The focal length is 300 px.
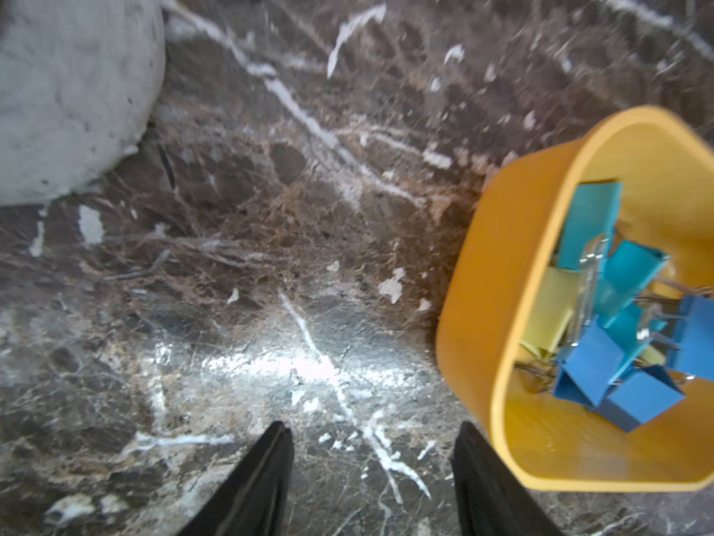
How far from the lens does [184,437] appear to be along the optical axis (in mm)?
147

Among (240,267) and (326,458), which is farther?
(326,458)

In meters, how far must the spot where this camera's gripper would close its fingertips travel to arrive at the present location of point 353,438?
0.090

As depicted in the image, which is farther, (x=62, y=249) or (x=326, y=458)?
(x=326, y=458)

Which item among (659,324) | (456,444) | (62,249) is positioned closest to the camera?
(456,444)

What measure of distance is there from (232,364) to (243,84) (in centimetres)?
11.8

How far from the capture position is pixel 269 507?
0.081 metres

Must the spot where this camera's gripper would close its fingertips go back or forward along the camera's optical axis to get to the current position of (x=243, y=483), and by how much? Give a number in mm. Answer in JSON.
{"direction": "back", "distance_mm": 24}

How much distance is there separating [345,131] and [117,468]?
17.8cm

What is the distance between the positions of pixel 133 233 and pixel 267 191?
0.055m

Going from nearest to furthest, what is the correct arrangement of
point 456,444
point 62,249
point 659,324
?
point 456,444 < point 62,249 < point 659,324

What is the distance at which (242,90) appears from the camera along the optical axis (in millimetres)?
130

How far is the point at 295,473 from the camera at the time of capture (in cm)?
16.7

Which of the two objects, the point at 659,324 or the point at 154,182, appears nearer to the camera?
the point at 154,182

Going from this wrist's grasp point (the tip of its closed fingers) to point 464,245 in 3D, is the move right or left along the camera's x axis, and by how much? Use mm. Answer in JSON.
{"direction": "right", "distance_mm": 53}

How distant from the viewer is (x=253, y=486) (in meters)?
0.071

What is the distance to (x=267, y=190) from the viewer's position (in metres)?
0.140

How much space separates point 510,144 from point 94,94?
194mm

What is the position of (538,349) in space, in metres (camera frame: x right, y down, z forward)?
(0.105, 0.044, 0.167)

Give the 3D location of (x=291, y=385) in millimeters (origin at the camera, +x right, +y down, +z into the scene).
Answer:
(-34, 57, 158)

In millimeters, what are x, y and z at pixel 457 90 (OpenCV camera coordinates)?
(55, -90, 158)

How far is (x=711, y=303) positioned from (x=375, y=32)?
0.233 meters

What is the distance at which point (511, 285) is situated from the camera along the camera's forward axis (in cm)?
11.4

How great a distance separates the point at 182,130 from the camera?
0.126m

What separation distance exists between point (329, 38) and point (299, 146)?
4.7 cm

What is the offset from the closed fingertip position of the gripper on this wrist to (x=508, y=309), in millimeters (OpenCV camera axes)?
(53, -35, 17)

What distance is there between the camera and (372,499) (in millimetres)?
186
